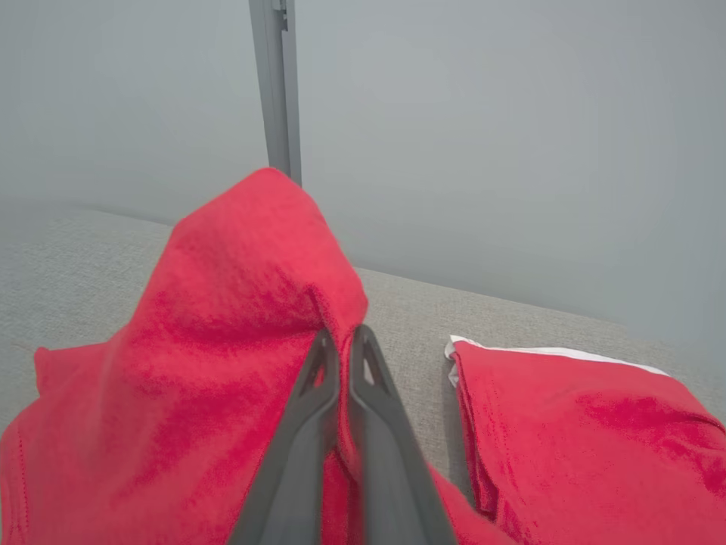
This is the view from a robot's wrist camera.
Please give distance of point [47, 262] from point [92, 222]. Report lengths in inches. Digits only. 2.8
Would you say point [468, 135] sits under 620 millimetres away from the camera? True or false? True.
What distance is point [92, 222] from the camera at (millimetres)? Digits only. 351
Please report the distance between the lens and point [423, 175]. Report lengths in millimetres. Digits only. 517
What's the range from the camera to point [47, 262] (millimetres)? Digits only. 293
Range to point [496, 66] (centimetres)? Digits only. 41.7
